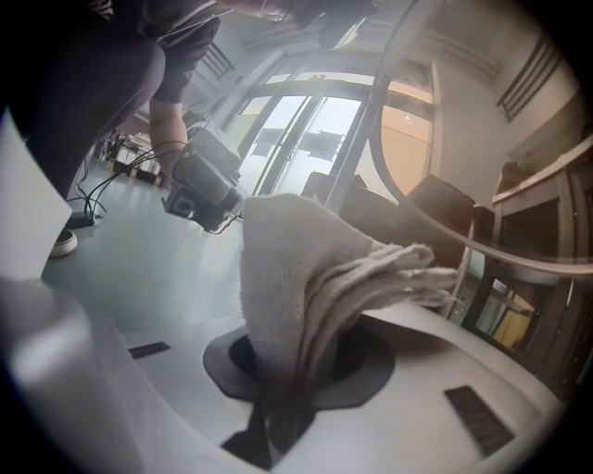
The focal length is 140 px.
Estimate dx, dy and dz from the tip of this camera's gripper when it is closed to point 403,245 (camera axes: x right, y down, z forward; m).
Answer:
(0.387, -0.019, 0.335)

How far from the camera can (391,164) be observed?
55.26 inches

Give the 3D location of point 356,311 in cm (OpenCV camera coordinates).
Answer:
(2.9, 3.8, 6.4)

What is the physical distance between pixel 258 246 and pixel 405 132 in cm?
240.6

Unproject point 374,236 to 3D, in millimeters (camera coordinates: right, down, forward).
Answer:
(274, 0, 473)

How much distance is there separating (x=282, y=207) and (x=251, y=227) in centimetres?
1.8

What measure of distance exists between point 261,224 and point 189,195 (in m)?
0.184

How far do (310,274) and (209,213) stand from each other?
183 mm

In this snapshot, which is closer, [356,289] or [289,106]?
[356,289]

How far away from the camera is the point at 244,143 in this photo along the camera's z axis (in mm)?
1984

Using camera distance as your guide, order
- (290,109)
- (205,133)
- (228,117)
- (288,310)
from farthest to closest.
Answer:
(228,117), (290,109), (205,133), (288,310)

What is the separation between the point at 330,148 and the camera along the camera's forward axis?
5.219 ft

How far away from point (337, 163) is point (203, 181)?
5.669ft

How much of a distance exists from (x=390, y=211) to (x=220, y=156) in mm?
539

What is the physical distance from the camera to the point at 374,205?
481 mm

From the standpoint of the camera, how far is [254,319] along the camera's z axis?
2.35 inches

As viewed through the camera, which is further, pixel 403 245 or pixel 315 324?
pixel 403 245

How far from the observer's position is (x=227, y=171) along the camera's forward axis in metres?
0.206

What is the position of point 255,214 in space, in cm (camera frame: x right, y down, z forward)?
(-2.1, -1.1, 6.6)

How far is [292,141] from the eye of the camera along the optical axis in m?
1.729

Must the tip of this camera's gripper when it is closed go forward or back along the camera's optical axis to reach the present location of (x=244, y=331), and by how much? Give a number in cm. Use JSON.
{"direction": "back", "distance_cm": 4.2}

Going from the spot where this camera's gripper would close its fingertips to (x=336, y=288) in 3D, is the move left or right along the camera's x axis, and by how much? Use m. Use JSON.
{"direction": "right", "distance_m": 0.026}

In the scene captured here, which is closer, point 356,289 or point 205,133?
point 356,289

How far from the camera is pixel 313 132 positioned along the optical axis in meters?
1.670

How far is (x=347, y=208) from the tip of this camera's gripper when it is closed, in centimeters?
47.0

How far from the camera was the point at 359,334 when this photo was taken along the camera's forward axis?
0.063 meters

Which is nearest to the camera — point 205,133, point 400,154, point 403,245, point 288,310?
point 288,310
